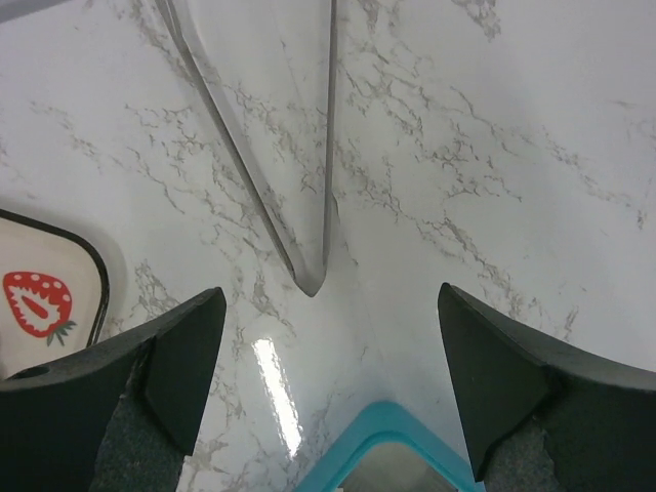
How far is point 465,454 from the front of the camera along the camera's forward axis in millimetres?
281

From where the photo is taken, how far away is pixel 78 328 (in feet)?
0.973

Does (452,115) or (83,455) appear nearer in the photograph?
(83,455)

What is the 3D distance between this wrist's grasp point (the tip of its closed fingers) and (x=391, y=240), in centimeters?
15.1

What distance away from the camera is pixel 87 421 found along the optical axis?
0.068 meters

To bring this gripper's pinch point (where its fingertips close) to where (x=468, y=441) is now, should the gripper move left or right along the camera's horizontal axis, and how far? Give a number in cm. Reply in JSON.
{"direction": "right", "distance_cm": 4.2}

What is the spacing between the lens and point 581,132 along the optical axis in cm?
28.9

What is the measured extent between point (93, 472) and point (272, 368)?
225mm

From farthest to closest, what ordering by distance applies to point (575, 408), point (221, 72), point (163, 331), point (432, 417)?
point (221, 72) > point (432, 417) > point (163, 331) > point (575, 408)

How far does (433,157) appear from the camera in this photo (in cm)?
29.4

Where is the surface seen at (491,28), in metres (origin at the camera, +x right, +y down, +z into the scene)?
(0.118, -0.164, 0.298)

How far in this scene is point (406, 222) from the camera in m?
0.293

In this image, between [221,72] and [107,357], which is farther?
[221,72]

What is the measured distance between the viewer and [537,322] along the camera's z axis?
283mm

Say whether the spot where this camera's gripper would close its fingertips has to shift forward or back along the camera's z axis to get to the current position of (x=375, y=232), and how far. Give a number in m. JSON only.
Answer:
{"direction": "forward", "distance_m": 0.144}

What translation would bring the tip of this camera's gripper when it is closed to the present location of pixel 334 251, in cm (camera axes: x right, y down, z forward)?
(0.2, -1.6, 14.5)

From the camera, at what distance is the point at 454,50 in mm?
298

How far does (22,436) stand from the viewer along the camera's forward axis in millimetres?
55

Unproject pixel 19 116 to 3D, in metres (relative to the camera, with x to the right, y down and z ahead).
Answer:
(-0.249, -0.104, 0.314)

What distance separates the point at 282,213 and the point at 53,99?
20.5 cm

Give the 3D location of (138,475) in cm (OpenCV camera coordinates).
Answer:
(-4.2, 4.9, 8.6)

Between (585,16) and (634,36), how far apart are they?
0.123 feet

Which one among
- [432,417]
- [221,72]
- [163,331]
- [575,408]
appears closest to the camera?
[575,408]

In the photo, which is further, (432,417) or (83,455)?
(432,417)

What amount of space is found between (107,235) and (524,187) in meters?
0.313

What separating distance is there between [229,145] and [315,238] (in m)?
0.097

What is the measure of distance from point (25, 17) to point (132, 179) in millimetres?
162
